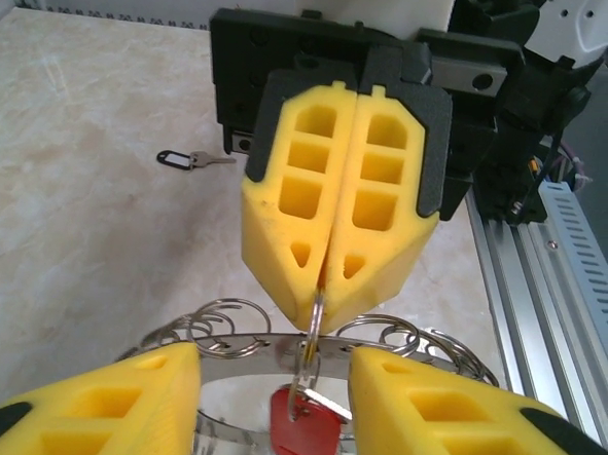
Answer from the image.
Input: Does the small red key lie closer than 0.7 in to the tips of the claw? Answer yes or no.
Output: No.
